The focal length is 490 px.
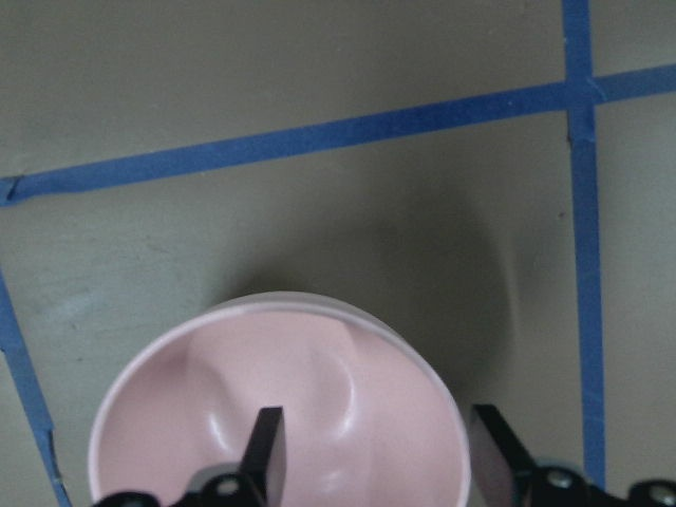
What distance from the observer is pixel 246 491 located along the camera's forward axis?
10.7cm

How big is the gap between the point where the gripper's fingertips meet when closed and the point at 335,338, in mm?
45

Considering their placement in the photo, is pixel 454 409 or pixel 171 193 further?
pixel 171 193

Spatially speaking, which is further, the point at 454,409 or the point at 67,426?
the point at 67,426

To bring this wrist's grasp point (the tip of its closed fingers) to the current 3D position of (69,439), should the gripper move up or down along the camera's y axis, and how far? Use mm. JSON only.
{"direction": "down", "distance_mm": 22}

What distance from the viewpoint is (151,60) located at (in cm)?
17.4

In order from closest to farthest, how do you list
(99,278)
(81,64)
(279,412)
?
(279,412) → (81,64) → (99,278)

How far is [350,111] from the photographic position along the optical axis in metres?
0.18

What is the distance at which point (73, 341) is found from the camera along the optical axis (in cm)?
20.0

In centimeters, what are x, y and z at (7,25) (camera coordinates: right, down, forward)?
(-11.6, -8.0, 17.0)

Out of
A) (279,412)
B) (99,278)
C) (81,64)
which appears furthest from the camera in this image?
(99,278)

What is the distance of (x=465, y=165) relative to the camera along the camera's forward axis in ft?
0.61

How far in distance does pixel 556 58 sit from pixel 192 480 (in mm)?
201

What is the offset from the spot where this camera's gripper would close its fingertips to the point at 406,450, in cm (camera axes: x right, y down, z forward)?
(1.3, 1.7, 2.8)

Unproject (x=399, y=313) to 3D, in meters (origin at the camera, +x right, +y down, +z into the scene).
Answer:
(0.025, 0.024, 0.200)

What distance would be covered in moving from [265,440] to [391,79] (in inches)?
5.05

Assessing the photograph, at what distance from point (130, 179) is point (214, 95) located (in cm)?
4.5

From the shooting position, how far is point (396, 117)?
18.1 cm

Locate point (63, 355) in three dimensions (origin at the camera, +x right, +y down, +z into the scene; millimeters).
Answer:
(-114, 41, 202)

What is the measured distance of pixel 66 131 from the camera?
179 mm

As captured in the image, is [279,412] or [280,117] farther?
[280,117]

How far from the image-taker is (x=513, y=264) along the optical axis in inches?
7.70

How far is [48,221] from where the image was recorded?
0.19 metres

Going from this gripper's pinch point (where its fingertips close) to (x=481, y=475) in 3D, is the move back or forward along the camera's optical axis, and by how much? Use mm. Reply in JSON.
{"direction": "back", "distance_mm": 19}

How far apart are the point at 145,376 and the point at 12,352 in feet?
0.24

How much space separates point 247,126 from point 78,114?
0.06 meters
